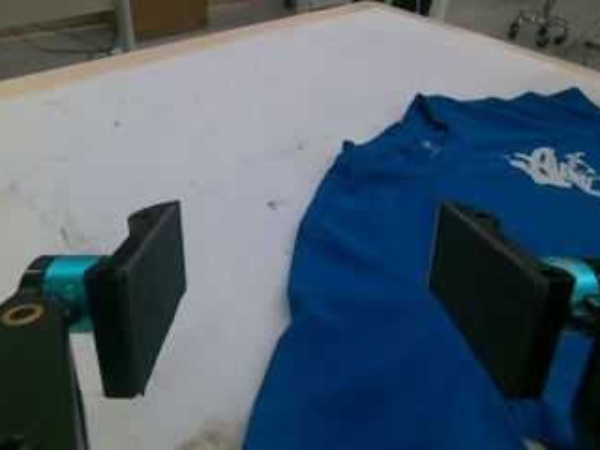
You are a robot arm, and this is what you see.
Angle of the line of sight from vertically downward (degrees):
49°
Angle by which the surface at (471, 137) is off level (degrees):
7°
